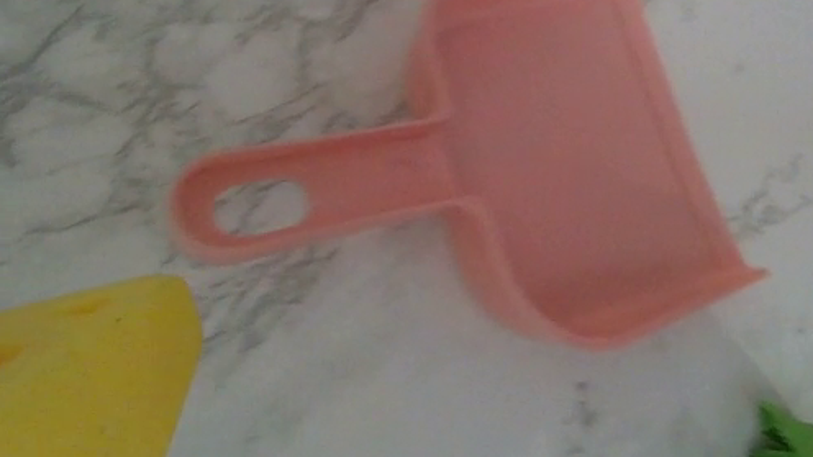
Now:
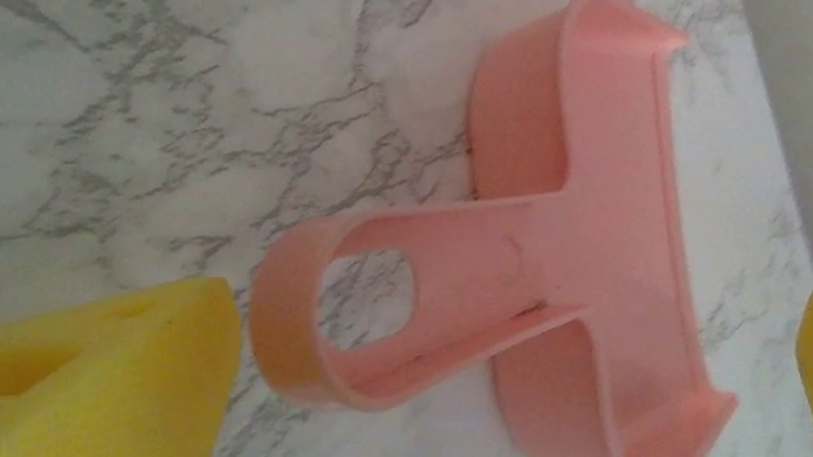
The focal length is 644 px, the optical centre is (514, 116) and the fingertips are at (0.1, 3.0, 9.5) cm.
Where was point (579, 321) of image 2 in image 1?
[459, 207]
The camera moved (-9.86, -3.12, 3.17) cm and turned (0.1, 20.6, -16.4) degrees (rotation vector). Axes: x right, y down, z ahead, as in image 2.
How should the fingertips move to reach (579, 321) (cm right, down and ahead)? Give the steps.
Match in image 1: (459, 207)
Lens distortion: small
Without the rotation = (459, 207) rotated by (-0.1, -20.6, 16.4) degrees = (183, 161)
Parallax in x = 183 - 579 = -396 px
Pixels from centre = 183 - 514 = -331 px
Depth = (focal length * move right - pixels from centre * move ahead) / parallax = (644 * (-9.86) - (-331) * 3.17) / (-396) = (-6349.84 - (-1049.27)) / (-396) = -5300.57 / (-396) = 13.4 cm
Right of the camera = (x - centre x) * depth / focal length = (579 - 514) * 13.4 / 644 = 1.4 cm
Down from the camera = (y - centre y) * depth / focal length = (321 - 116) * 13.4 / 644 = 4.3 cm
Offset = (right, down, depth) - fingertips = (1.4, 4.3, 13.4) - (0.1, 3.0, 9.5) = (1.3, 1.3, 3.9) cm
Would the fingertips close on that exact spot? no
